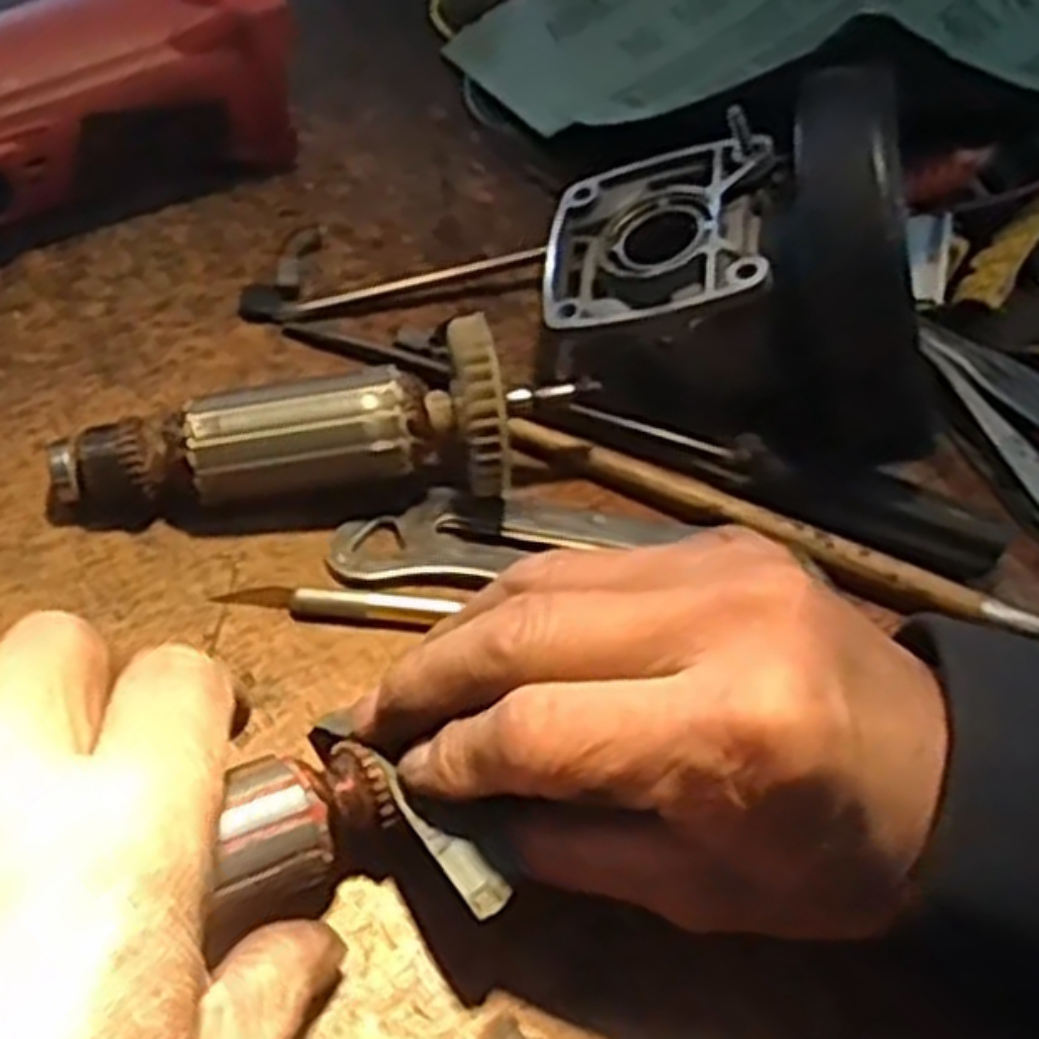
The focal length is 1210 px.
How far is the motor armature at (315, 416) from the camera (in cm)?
33.9
